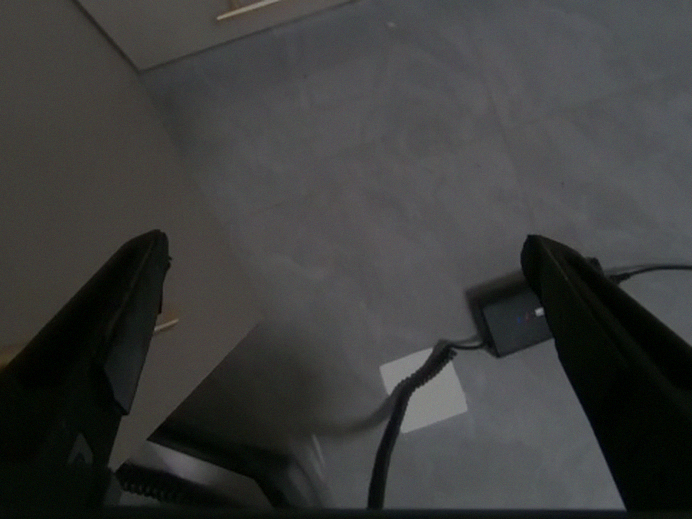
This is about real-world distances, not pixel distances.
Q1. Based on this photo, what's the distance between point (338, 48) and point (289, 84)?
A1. Around 96mm

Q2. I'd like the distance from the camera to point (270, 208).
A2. Around 733mm

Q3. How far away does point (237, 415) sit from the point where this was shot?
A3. Around 749mm

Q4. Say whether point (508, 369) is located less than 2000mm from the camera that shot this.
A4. Yes

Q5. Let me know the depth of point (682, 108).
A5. Around 800mm

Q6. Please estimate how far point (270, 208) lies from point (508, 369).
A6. Around 454mm

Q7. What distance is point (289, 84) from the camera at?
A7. Around 734mm

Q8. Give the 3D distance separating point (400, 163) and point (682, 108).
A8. Around 475mm

